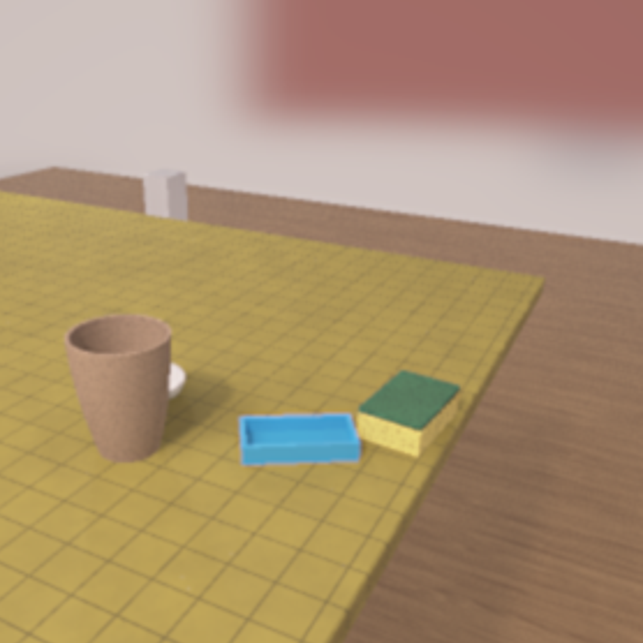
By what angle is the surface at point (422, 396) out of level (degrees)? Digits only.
0
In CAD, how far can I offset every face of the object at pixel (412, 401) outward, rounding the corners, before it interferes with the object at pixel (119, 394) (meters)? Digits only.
0.177
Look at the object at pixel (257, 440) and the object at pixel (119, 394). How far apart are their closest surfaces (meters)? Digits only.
0.070
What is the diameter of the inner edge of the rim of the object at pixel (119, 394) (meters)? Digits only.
0.084
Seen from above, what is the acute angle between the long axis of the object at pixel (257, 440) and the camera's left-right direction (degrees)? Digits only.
8
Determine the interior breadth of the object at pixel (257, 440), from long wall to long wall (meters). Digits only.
0.046
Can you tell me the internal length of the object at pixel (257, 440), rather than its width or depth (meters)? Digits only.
0.098
